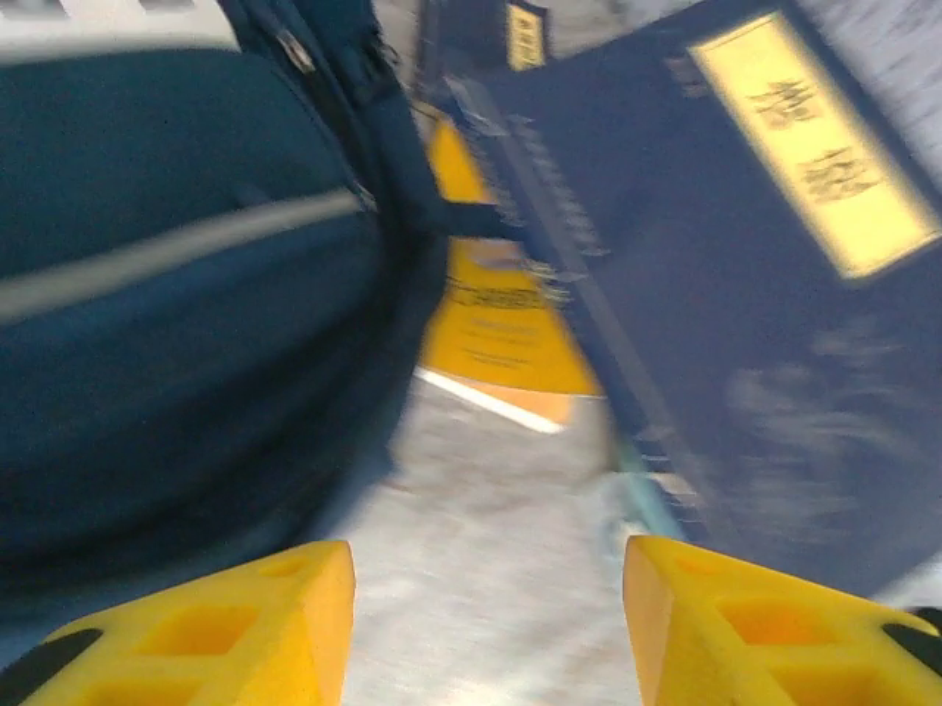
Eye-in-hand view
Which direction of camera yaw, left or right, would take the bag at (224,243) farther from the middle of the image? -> Right.
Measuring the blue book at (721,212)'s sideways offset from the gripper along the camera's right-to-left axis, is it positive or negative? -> Negative.
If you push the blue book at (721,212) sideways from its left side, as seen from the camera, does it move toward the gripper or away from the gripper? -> Away from the gripper.
